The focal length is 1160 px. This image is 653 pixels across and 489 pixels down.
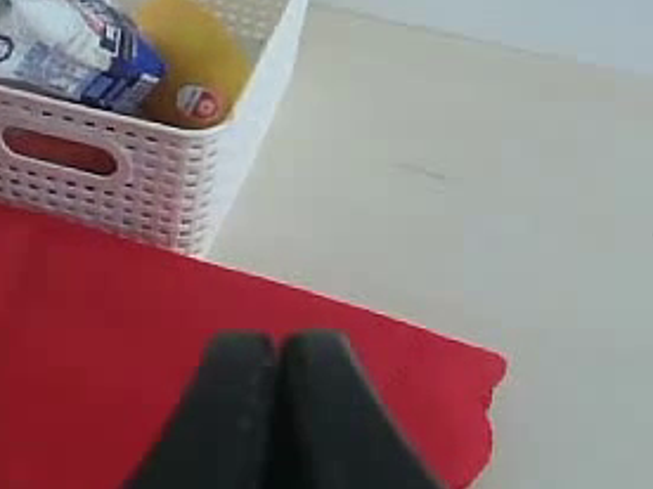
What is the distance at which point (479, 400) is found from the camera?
1.610 ft

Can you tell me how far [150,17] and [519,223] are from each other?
22.4 centimetres

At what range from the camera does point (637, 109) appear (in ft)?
2.23

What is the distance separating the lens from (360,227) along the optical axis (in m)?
0.58

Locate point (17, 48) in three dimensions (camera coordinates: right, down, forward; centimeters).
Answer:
(-13.2, -8.3, 48.7)

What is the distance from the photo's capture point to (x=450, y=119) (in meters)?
0.65

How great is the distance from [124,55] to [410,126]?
181mm

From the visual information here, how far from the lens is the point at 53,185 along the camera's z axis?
51.9cm

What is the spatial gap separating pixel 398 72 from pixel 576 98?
0.10 meters

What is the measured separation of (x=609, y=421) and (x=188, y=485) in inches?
17.44

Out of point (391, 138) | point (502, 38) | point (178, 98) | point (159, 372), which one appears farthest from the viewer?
point (502, 38)

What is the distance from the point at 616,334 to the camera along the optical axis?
1.794ft

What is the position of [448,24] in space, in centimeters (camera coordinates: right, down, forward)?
(7.6, -13.6, 71.6)

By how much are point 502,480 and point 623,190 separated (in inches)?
8.13

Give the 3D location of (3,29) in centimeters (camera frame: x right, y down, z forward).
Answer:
(-13.6, -9.0, 47.9)

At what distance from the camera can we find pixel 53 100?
481mm

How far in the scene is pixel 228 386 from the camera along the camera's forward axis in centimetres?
10.4

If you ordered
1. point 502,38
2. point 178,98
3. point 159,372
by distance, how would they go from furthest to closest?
point 502,38, point 178,98, point 159,372

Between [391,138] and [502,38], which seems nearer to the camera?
[391,138]

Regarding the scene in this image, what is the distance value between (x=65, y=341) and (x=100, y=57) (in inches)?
5.03

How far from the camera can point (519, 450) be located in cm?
49.3

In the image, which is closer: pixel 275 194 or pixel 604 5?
pixel 275 194
